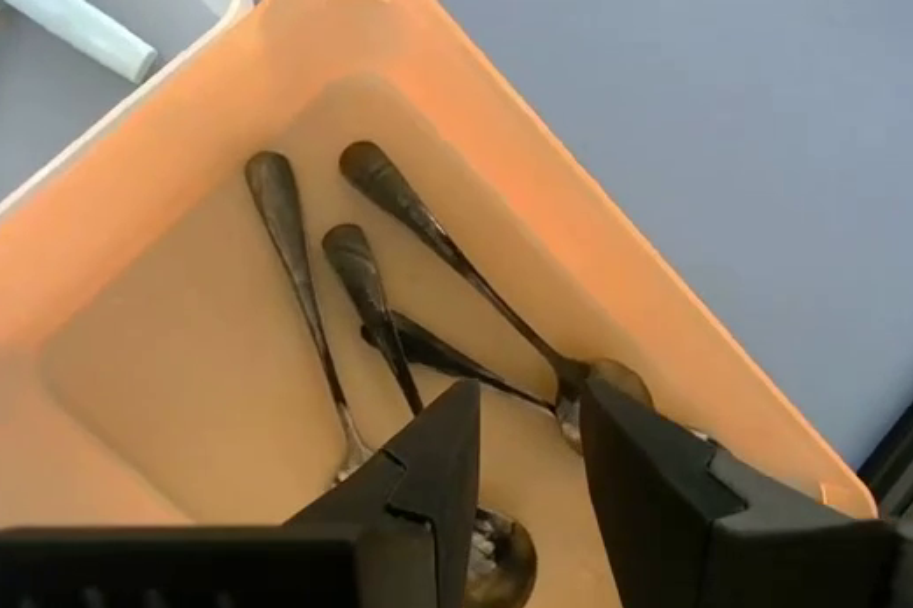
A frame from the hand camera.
Left of the end effector or right of it, where's the dark-handled spoon near (370, 169)? -> left
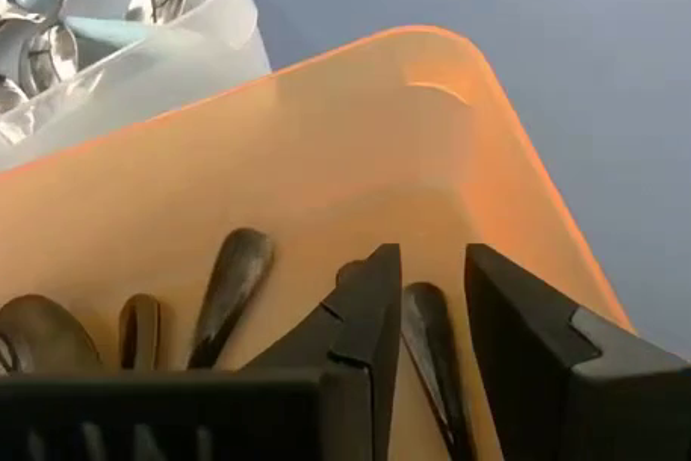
Left of the end effector or right of it, where's the thin spoon near (38, 339)? -> left
